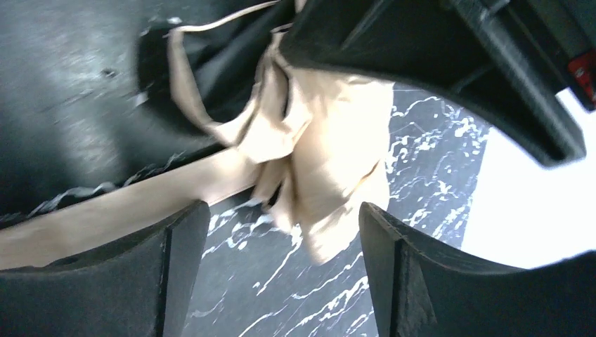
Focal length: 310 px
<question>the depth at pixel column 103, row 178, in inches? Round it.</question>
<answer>5 inches</answer>
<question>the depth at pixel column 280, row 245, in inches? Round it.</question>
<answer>8 inches</answer>
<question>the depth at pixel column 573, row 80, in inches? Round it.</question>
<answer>3 inches</answer>
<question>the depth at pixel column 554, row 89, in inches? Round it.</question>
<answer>4 inches</answer>
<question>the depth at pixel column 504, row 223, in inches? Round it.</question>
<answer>23 inches</answer>
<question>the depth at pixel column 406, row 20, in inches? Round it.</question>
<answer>4 inches</answer>
